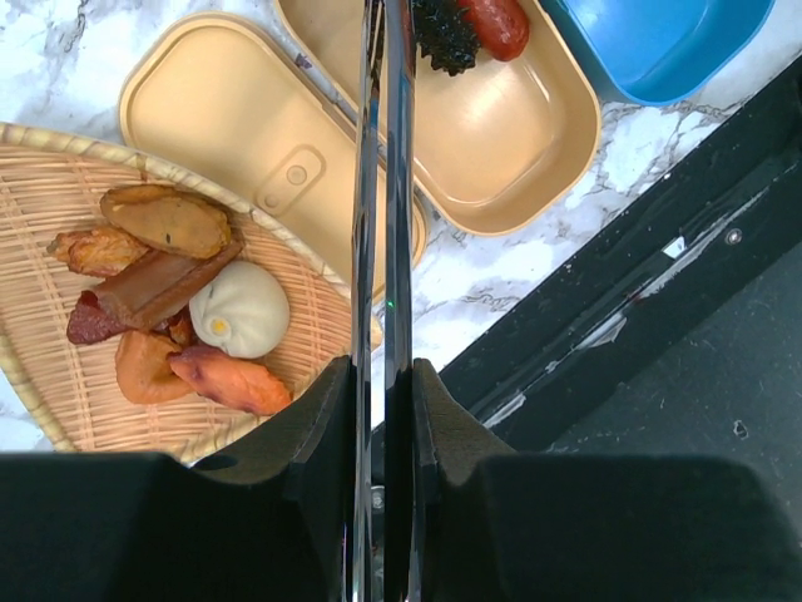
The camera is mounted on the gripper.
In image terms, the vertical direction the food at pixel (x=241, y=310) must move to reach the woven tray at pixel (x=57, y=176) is up.
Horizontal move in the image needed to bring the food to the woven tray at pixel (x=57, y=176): left.
